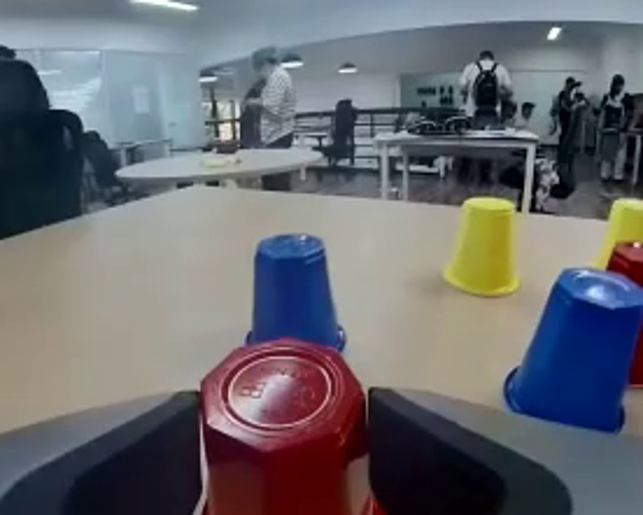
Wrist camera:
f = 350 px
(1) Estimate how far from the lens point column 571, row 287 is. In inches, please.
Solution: 6.2 inches
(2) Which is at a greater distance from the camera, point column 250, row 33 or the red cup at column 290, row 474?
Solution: Point column 250, row 33
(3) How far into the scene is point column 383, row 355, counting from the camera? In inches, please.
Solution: 9.5 inches
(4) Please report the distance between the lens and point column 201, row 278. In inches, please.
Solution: 14.4 inches
